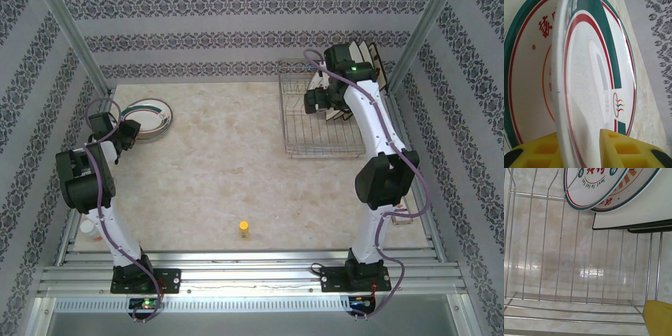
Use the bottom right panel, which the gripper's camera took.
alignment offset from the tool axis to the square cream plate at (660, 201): 0.11 m right, then 0.05 m up.
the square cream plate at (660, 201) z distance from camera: 0.18 m.
